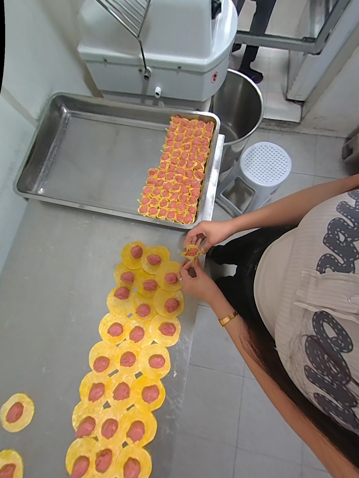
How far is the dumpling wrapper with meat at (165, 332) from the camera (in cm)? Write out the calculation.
Opposite edges: (165, 317), (165, 347)
Real size ≈ 8.1 cm
Size in the image = 347 − 317 = 30 px
Focal length ≈ 160 px
Depth = focal length × real size ÷ size in the image = 160 × 8.1 ÷ 30 = 43.2 cm
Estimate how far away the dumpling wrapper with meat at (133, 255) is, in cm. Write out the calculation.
Opposite edges: (134, 241), (134, 269)
Real size ≈ 8.5 cm
Size in the image = 269 − 241 = 28 px
Depth = focal length × real size ÷ size in the image = 160 × 8.5 ÷ 28 = 48.6 cm
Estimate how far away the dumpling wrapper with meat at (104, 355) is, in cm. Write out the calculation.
Opposite edges: (102, 340), (102, 373)
Real size ≈ 8.7 cm
Size in the image = 373 − 340 = 33 px
Depth = focal length × real size ÷ size in the image = 160 × 8.7 ÷ 33 = 42.2 cm
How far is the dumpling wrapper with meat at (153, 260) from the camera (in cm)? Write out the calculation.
Opposite edges: (140, 260), (169, 260)
Real size ≈ 8.6 cm
Size in the image = 169 − 140 = 29 px
Depth = focal length × real size ÷ size in the image = 160 × 8.6 ÷ 29 = 47.4 cm
